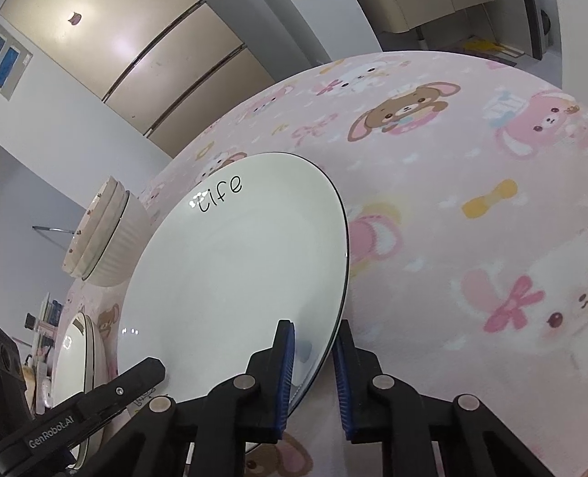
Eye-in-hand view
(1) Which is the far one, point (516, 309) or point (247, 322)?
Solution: point (247, 322)
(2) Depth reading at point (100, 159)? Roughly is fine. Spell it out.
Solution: one thousand three hundred fifty-eight millimetres
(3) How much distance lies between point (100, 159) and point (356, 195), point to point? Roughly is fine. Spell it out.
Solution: one thousand seven hundred seventy-two millimetres
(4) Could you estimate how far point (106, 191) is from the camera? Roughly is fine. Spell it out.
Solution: two hundred twenty-nine millimetres
